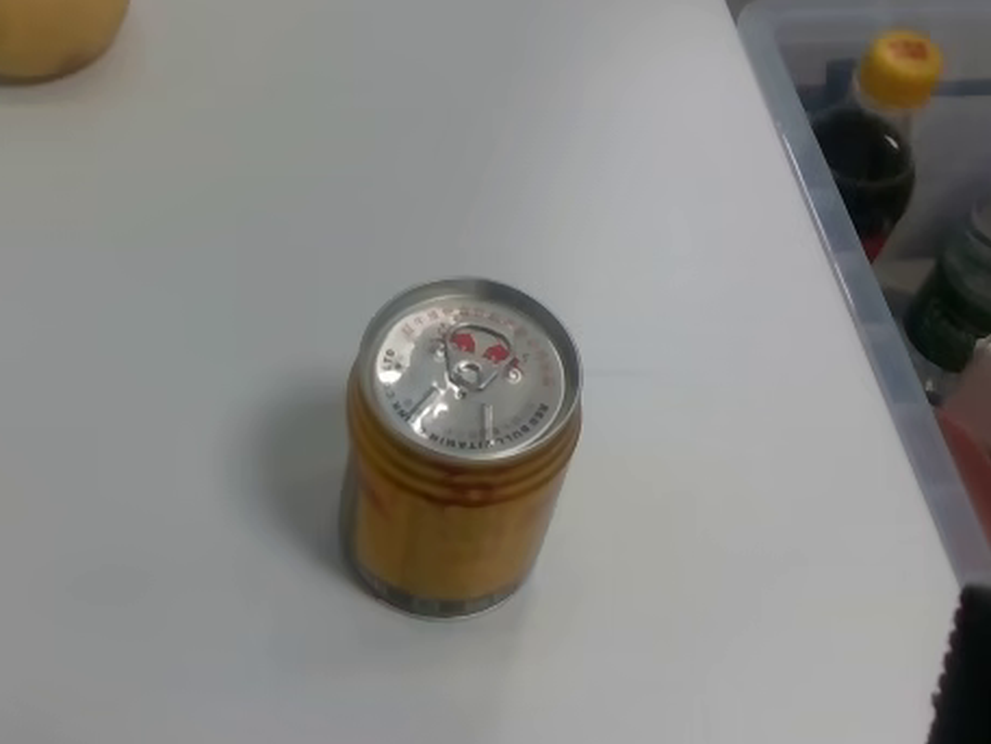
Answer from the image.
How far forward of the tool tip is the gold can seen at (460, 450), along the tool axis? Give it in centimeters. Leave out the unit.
20.2
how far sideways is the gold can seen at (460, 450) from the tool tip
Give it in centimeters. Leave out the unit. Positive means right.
1.9
